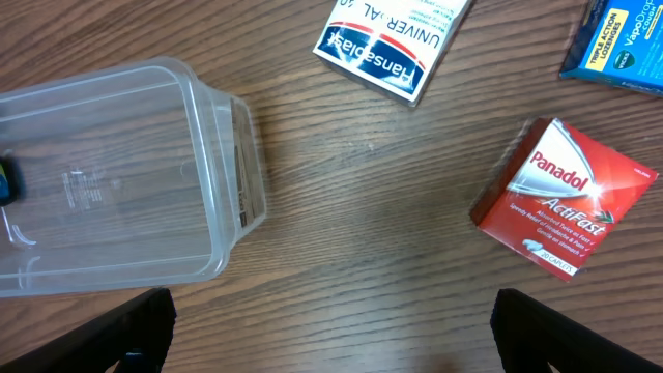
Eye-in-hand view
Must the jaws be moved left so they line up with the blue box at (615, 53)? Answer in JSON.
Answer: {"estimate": false}
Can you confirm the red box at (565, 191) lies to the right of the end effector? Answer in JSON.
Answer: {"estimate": true}
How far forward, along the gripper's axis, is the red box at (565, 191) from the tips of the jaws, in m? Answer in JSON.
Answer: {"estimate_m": 0.124}
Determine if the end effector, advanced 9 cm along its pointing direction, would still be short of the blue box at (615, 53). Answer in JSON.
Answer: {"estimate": true}
